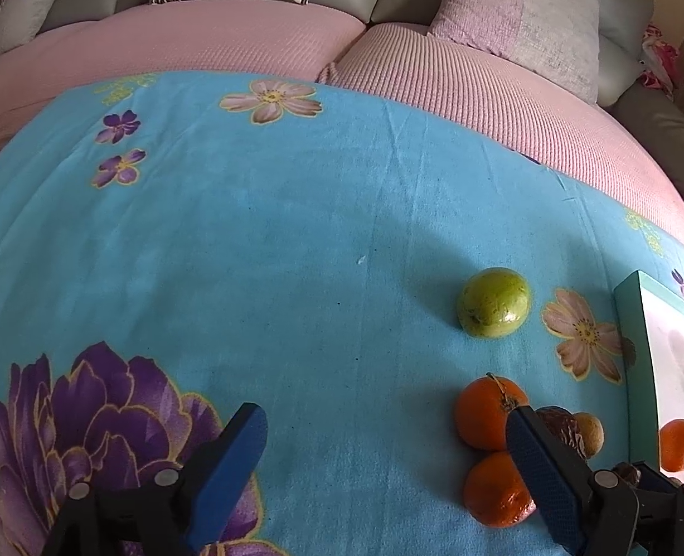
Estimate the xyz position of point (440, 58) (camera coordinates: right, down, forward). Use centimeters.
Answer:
(13.6, -34.0, 43.0)

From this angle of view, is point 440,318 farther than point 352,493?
Yes

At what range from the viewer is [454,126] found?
0.297m

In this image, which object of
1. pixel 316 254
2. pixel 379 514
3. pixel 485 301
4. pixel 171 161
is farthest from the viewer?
pixel 171 161

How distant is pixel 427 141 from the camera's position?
0.270 m

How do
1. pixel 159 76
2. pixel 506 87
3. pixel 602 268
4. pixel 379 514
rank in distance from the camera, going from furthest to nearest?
1. pixel 506 87
2. pixel 159 76
3. pixel 602 268
4. pixel 379 514

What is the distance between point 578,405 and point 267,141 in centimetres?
27.3

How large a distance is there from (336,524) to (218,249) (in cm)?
14.5

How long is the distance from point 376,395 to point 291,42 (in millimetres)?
477

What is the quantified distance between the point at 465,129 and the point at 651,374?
10.61 inches

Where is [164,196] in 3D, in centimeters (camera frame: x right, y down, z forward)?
(-11.2, -5.3, 19.1)

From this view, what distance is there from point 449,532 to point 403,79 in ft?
1.458

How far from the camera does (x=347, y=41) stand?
1.795ft

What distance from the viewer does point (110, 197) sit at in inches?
7.20

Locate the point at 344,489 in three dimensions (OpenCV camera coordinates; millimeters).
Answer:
(-1, 85, 119)

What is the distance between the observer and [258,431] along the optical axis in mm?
101

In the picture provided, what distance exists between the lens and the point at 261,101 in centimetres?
26.6

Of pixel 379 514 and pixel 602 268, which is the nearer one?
pixel 379 514

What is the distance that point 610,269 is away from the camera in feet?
0.770

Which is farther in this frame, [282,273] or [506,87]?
[506,87]

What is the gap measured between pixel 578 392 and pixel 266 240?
0.676ft

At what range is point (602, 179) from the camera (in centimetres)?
35.6

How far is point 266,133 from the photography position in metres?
0.240
